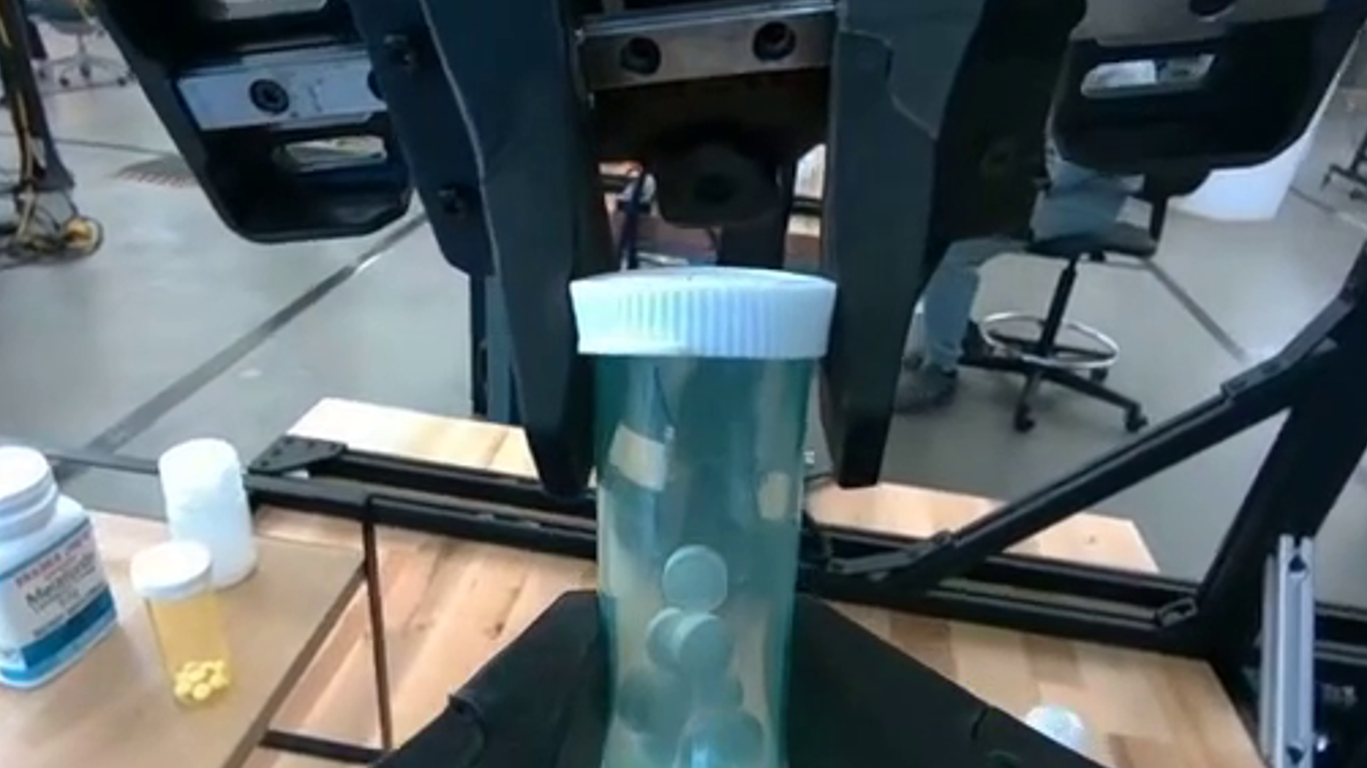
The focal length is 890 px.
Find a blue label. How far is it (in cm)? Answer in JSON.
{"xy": [9, 556], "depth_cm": 32.1}
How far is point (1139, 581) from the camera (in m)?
0.66
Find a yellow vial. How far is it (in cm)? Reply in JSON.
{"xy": [178, 619], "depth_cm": 32.6}
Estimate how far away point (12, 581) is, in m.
0.32
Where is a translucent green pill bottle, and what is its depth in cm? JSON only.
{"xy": [687, 556], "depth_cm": 9.3}
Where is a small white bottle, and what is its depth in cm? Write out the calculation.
Position in the image: (211, 505)
Edge pixels: (194, 438), (222, 586)
Apparent size = sqrt((222 - 194)^2 + (586 - 438)^2) = 151 px
Real size: about 6.7 cm
Distance from the camera = focal length * real size / apparent size = 890 * 6.7 / 151 = 39.5 cm
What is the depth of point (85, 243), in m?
3.53
